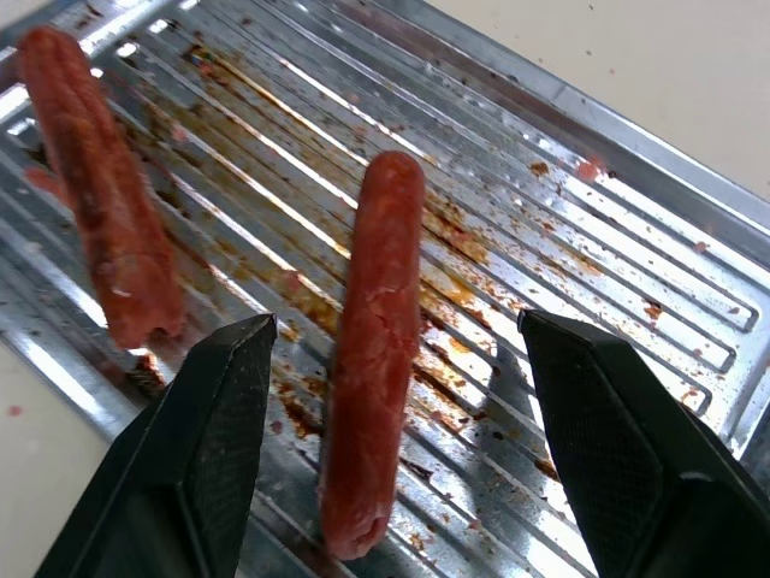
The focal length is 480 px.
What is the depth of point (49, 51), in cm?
12.1
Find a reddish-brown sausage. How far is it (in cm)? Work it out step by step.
Position in the image: (378, 340)
Edges: (337, 350), (412, 361)
Size in the image = √((412 - 337)² + (361 - 350)²) = 76 px
Real size ≈ 1.7 cm
Distance = focal length · real size / size in the image = 480 · 1.7 / 76 = 10.7 cm
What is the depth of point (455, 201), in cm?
13.1
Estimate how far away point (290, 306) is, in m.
0.12
